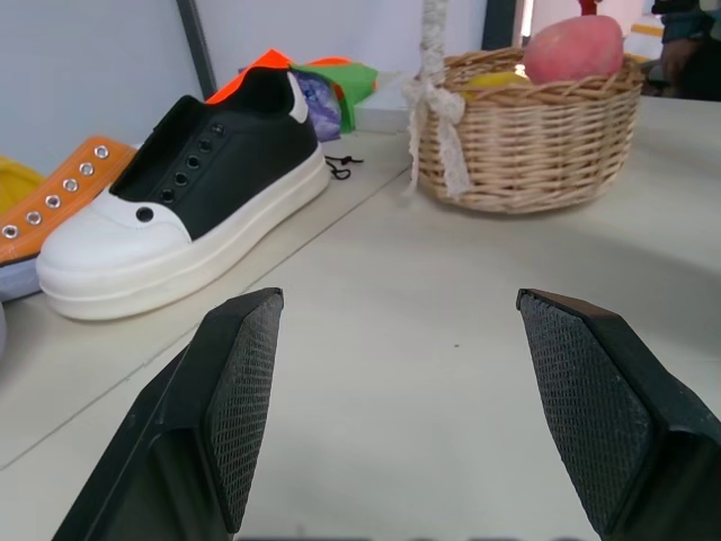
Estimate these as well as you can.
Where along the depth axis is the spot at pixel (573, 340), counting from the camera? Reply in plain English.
The spot at pixel (573, 340) appears at a camera distance of 7.9 centimeters.
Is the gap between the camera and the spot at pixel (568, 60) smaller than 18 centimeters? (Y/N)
N
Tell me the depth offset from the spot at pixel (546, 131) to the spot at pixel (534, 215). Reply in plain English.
From the viewpoint, the spot at pixel (534, 215) is farther than the spot at pixel (546, 131) by approximately 5.4 centimeters.
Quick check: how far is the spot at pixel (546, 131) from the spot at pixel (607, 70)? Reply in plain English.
Going straight from the spot at pixel (546, 131) to the spot at pixel (607, 70) covers 6.6 centimeters.
